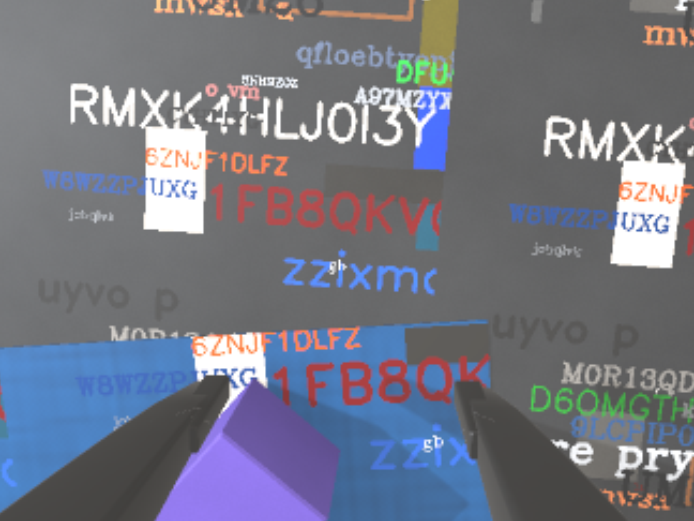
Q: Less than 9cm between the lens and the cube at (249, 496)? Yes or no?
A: No.
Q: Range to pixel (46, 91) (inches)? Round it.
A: About 8in.
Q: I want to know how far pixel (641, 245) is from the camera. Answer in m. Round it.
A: About 0.20m.
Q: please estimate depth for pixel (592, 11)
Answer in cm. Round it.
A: About 18cm.
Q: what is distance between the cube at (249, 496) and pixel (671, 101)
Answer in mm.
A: About 183mm.
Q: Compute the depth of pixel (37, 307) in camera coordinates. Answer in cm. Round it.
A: About 22cm.
